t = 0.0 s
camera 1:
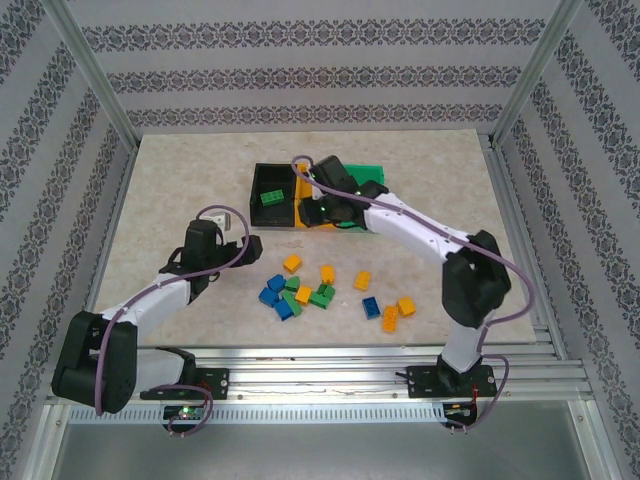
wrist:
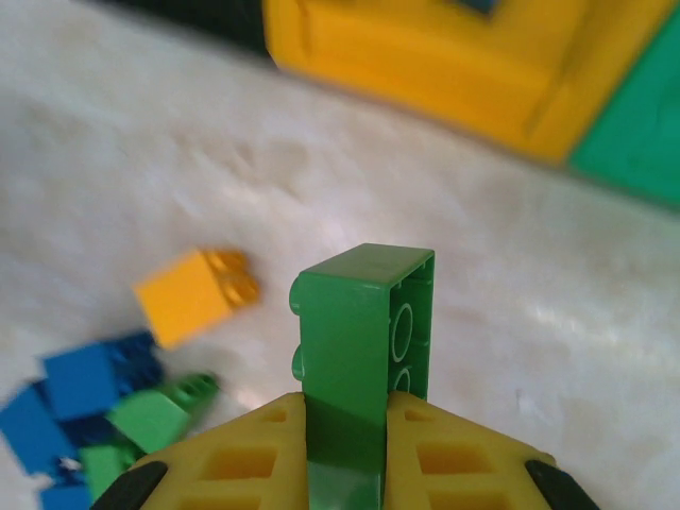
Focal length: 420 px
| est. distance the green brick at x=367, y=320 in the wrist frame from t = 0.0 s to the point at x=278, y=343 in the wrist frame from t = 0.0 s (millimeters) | 138 |
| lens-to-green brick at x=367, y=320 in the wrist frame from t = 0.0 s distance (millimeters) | 77 |
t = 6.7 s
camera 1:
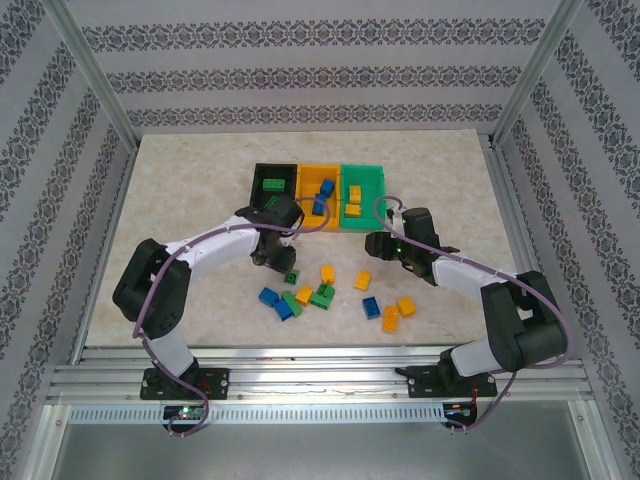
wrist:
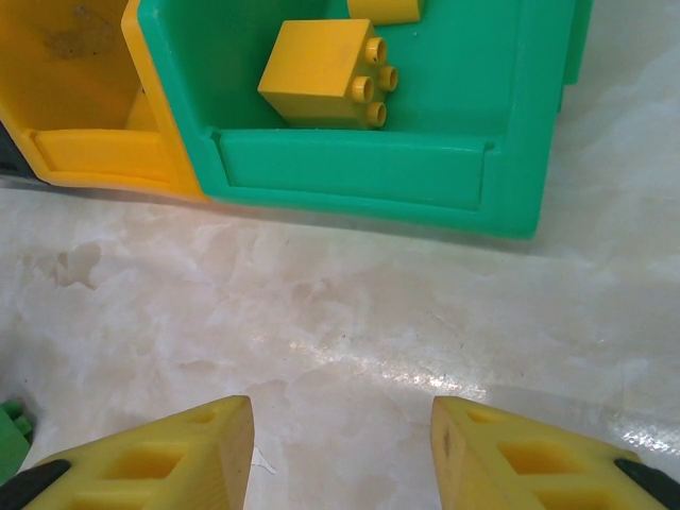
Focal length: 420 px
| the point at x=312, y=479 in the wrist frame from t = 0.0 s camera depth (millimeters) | 90 |
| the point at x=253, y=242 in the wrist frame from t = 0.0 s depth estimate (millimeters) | 209 |
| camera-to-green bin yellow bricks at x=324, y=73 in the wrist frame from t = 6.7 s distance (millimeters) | 150 |
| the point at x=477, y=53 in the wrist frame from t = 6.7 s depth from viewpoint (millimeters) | 164 |
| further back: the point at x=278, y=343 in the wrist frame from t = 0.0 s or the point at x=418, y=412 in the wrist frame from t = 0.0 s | point at x=278, y=343 in the wrist frame from t = 0.0 s |
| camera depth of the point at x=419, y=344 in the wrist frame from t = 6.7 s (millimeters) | 148 |
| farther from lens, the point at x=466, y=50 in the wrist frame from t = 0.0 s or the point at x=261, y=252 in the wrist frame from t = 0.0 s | point at x=261, y=252 in the wrist frame from t = 0.0 s |
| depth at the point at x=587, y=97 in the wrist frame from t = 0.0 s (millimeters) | 127 |
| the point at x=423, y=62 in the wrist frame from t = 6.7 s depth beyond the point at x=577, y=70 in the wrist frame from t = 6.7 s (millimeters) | 55 |
